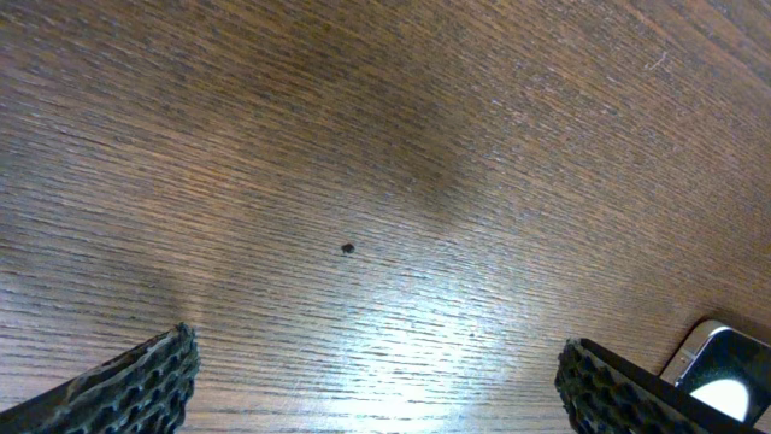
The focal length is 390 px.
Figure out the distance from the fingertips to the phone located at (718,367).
165 millimetres

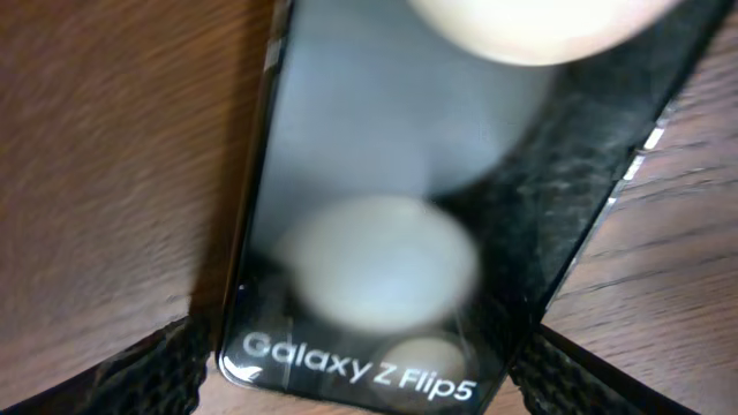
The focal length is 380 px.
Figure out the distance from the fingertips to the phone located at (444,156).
52 millimetres

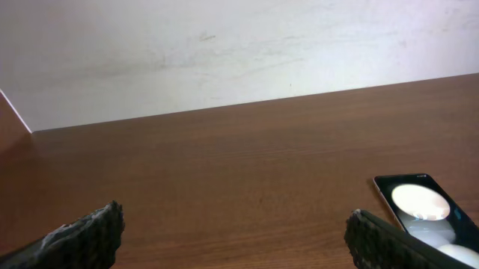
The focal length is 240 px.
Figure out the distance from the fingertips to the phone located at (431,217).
283 millimetres

